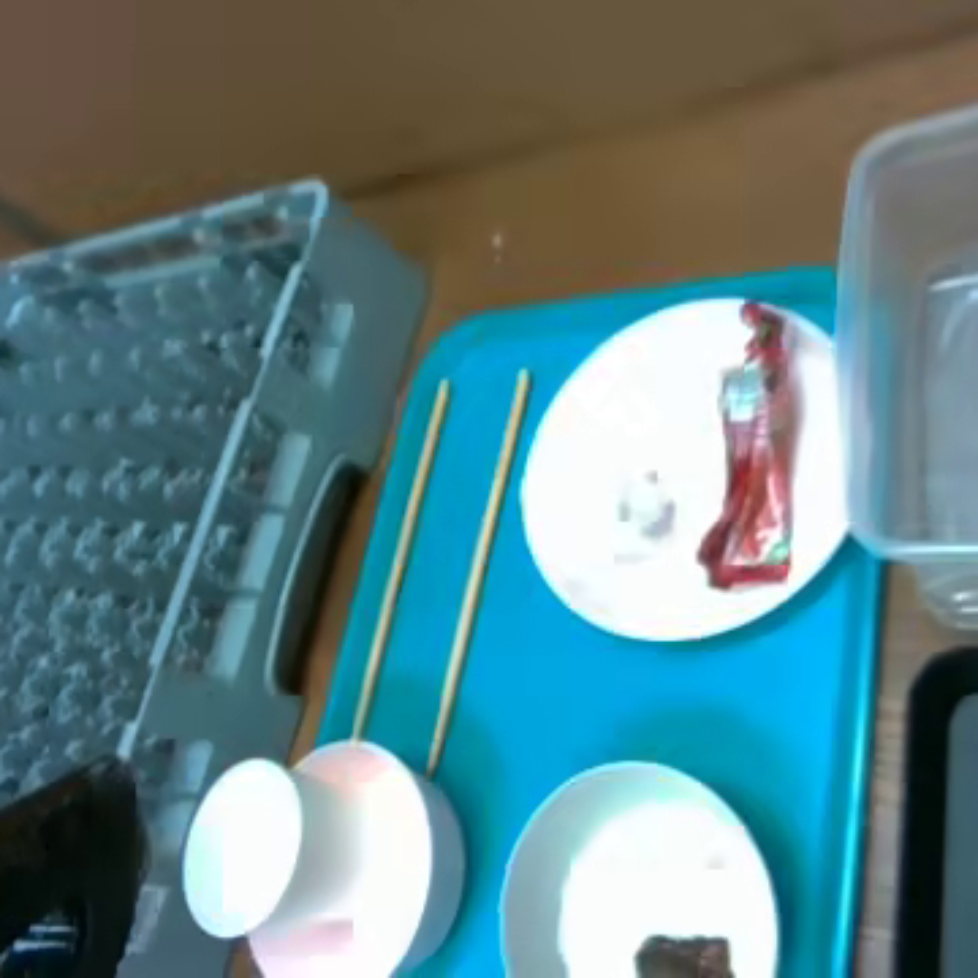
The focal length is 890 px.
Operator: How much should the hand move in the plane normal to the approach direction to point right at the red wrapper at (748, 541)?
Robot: right 8.6 centimeters / down 12.6 centimeters
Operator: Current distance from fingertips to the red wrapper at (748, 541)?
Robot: 33.3 centimeters
